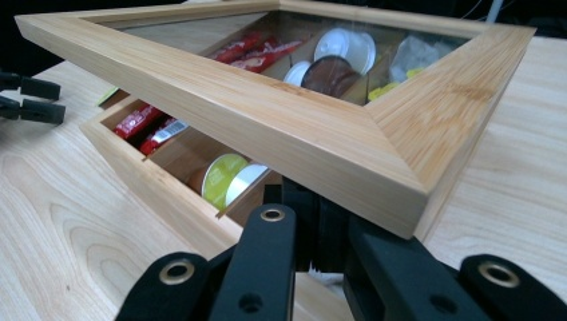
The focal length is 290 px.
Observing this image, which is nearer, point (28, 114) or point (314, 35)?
point (314, 35)

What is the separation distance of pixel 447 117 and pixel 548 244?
0.166 meters

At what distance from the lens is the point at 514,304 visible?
0.049 m

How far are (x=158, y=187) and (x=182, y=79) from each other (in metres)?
0.081

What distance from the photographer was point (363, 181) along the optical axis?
0.065 metres

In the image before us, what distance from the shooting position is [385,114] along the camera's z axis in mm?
84

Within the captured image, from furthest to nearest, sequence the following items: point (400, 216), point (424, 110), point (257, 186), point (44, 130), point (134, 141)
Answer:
point (44, 130) → point (134, 141) → point (257, 186) → point (424, 110) → point (400, 216)

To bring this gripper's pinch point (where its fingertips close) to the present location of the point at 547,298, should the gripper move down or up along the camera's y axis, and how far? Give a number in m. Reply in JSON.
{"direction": "down", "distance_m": 0.017}

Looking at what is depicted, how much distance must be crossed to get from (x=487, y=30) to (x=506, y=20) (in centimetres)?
195.2

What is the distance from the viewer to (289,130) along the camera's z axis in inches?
2.94

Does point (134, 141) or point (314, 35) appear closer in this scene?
point (134, 141)

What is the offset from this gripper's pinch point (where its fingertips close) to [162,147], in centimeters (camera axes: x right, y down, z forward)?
(-8.4, -1.4, 6.8)

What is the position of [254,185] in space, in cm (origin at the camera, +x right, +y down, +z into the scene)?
(-1.4, 1.2, 14.5)

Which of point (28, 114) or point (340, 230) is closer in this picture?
point (340, 230)

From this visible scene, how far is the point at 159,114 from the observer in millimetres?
217

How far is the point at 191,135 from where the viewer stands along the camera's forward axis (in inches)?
7.62

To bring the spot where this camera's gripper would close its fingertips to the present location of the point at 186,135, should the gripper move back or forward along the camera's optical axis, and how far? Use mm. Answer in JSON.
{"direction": "forward", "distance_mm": 78}

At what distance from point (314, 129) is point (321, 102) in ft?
0.053

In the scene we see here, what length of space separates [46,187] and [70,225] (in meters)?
0.069

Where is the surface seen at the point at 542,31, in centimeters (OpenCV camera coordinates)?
(137.0, -68.1, 152.9)

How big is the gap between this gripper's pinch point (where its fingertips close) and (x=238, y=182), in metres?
0.072

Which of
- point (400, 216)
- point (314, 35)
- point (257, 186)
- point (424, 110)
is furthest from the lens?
point (314, 35)

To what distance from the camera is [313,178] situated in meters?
0.074

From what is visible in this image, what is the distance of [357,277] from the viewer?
0.074m

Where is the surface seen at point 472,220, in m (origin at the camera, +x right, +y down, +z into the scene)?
(0.130, 0.041, 0.197)

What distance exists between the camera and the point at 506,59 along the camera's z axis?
15.1 cm

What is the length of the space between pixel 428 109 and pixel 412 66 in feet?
0.524
